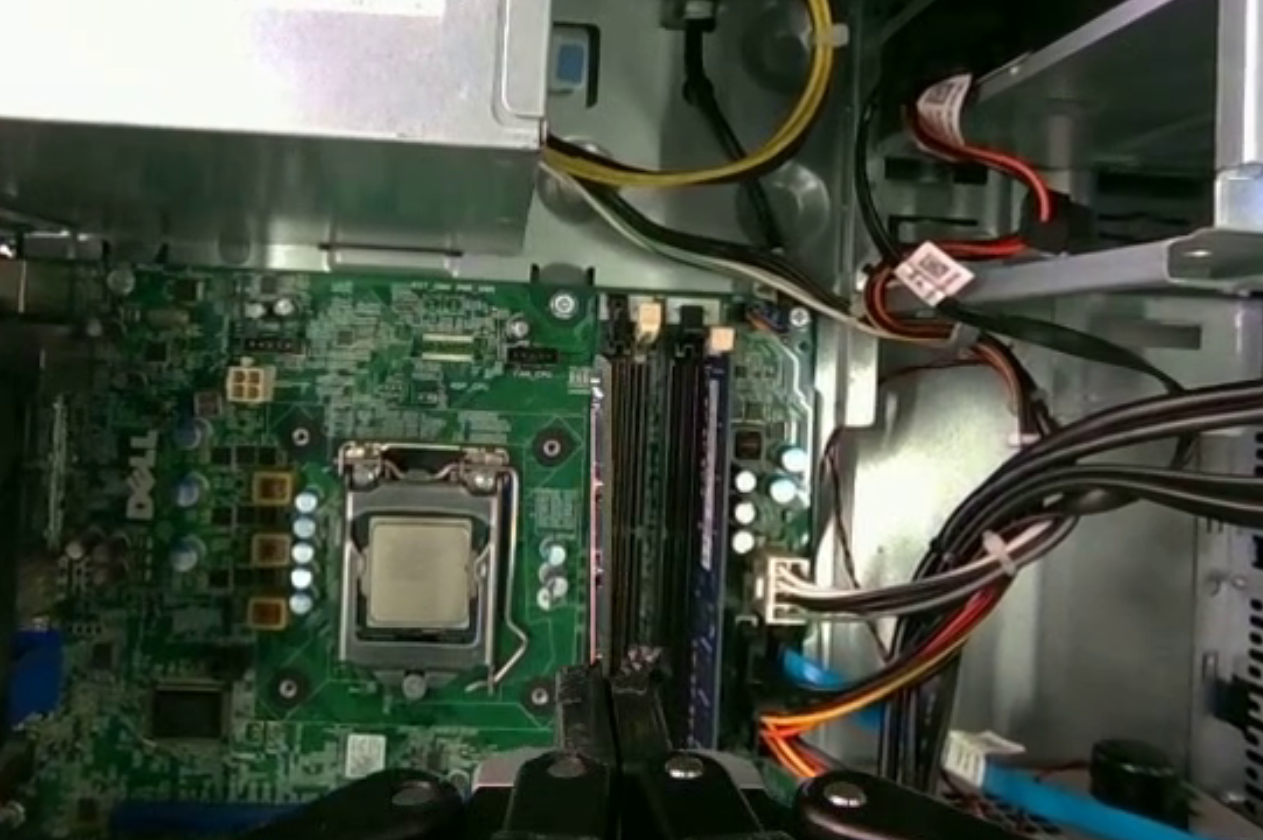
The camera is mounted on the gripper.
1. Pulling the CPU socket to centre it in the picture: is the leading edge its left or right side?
right
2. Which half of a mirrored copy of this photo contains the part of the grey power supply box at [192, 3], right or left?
right
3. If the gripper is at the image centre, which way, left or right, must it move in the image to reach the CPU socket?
left
